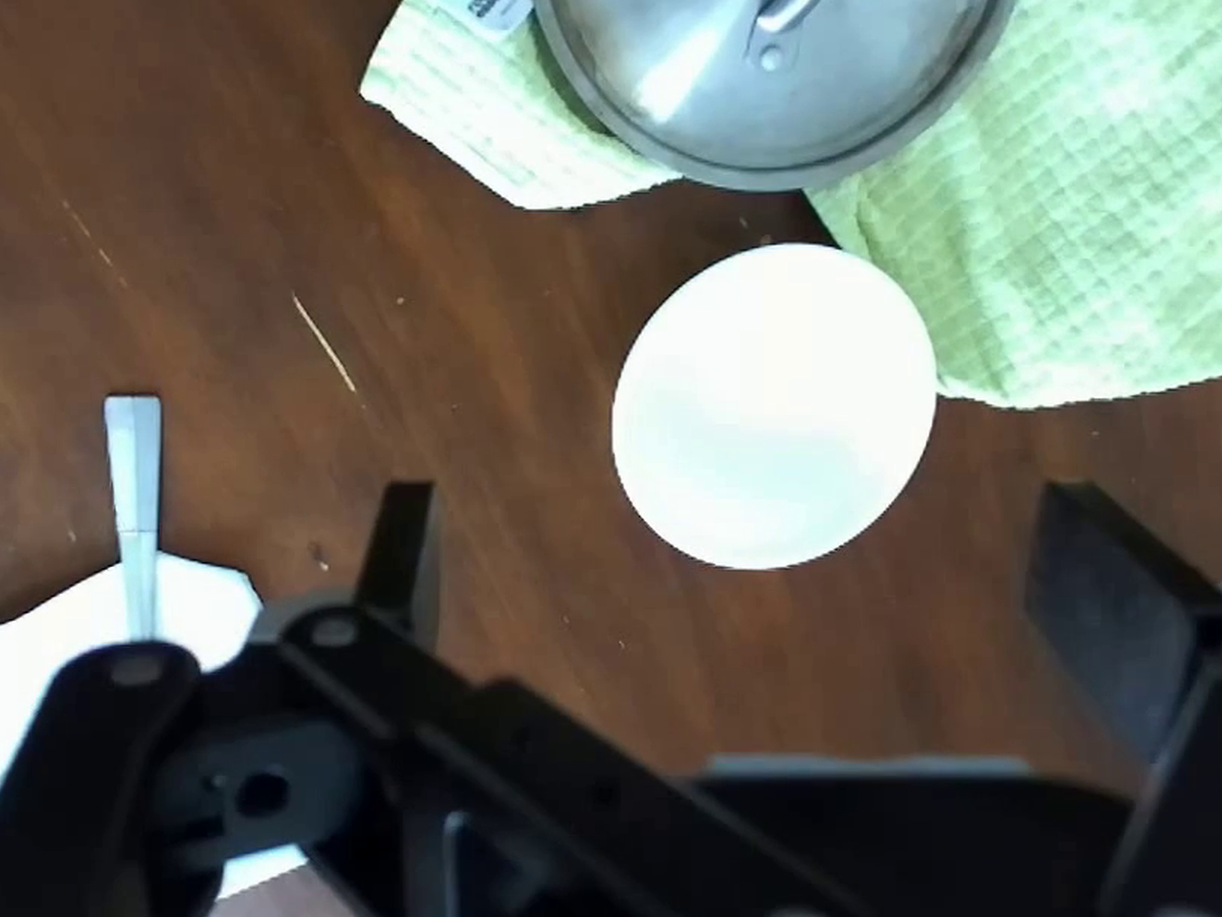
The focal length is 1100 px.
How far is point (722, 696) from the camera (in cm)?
51.4
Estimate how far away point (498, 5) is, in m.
0.39
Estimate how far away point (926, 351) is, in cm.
44.5
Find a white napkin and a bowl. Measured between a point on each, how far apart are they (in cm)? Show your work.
White napkin: at (14, 668), depth ≈ 44.1 cm
Bowl: at (774, 408), depth ≈ 47.0 cm
Gap in the image plane ≈ 32.7 cm
Depth gap = 47.0 - 44.1 = 2.9 cm
Straight-line distance = √(gap in the image plane² + depth gap²) = √(32.7² + 2.9²) = 32.8 cm
